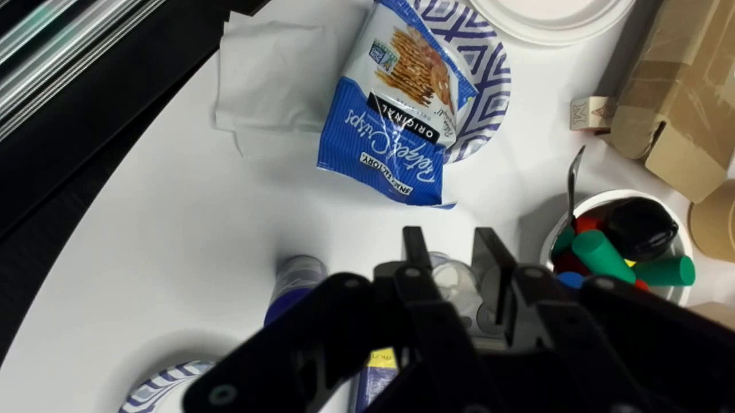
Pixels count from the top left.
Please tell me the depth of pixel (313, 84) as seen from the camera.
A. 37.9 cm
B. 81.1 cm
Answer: A. 37.9 cm
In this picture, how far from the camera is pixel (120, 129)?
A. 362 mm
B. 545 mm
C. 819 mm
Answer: A. 362 mm
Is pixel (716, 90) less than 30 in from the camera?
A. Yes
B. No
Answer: A. Yes
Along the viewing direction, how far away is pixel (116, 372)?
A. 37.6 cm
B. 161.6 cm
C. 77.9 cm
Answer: A. 37.6 cm
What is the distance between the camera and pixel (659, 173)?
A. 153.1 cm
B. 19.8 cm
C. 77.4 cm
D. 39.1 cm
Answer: D. 39.1 cm
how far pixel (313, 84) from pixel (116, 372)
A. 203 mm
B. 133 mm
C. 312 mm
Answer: C. 312 mm
